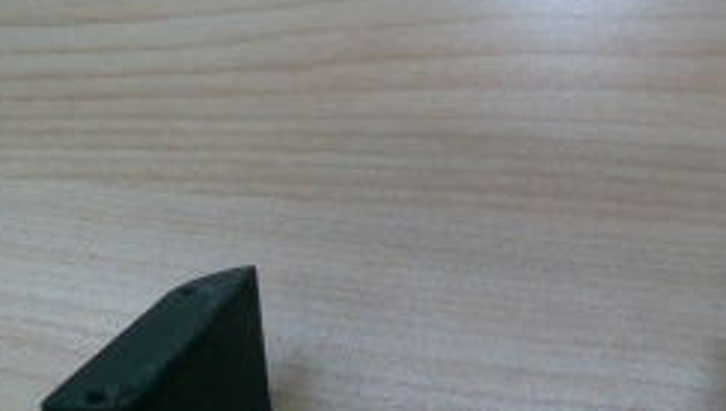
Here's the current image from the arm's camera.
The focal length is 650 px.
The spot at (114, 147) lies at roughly 0.14 m from the camera.
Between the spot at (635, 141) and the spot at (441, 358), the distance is 0.06 m.
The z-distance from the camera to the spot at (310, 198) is 0.12 m.
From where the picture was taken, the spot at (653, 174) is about 0.12 m away.
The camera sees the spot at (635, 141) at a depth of 0.12 m.
